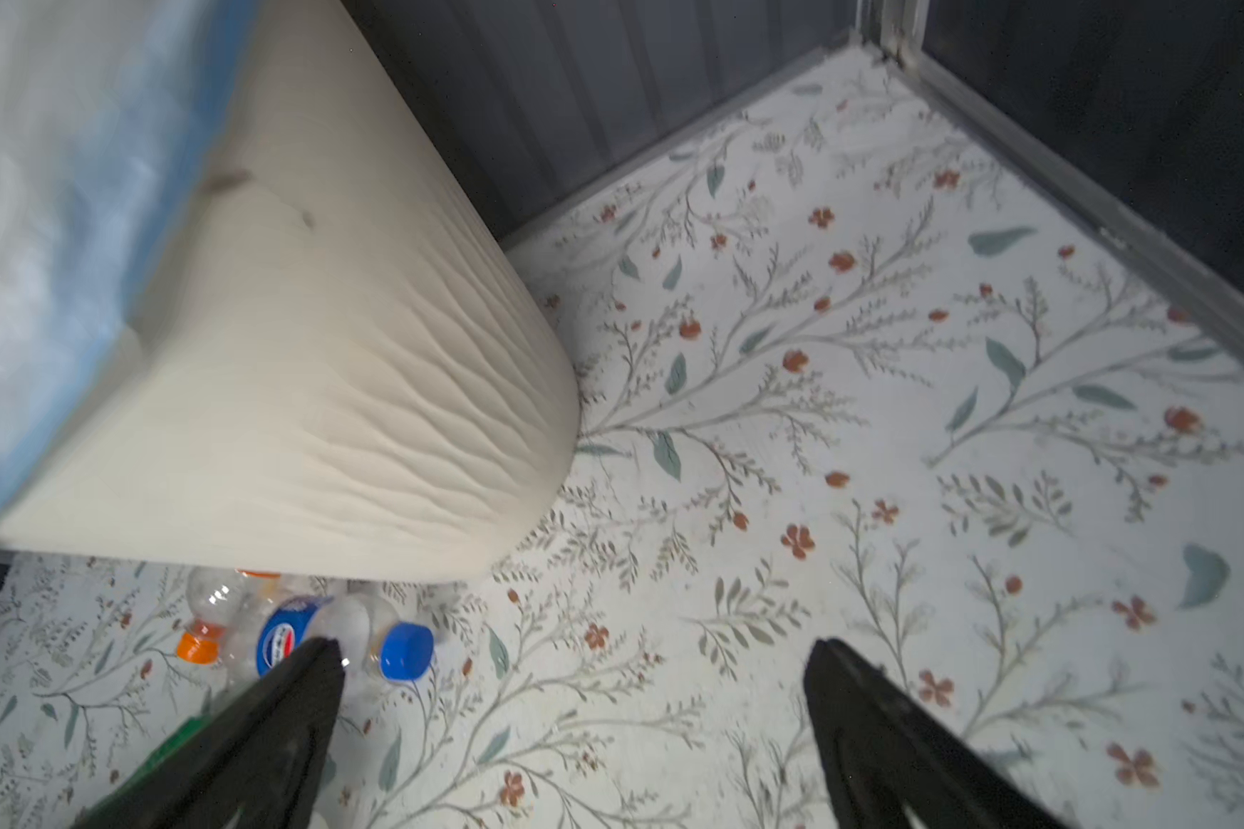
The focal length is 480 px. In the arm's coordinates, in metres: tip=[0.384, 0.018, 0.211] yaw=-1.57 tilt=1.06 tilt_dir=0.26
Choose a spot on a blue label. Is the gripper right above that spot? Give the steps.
Blue label: pixel (283, 634)
Spot straight below the gripper: (725, 683)
Error right in the image ≈ -0.267 m
Error up in the image ≈ 0.028 m
Image right, in the arm's axes = (cos(yaw), sin(yaw)) = (cos(-1.57), sin(-1.57)) = (0.001, -1.000)
Image up, in the arm's axes = (-sin(yaw), cos(yaw)) = (1.000, 0.001)
Move = error right * image right + error up * image up = -0.267 * (0.001, -1.000) + 0.028 * (1.000, 0.001) = (0.028, 0.267) m
New position = tip + move = (0.384, 0.018) + (0.028, 0.267) = (0.412, 0.285) m
Length of the move = sqrt(0.028^2 + 0.267^2) = 0.268 m
Lined up (within 0.02 m)? 0.268 >= 0.02, so no
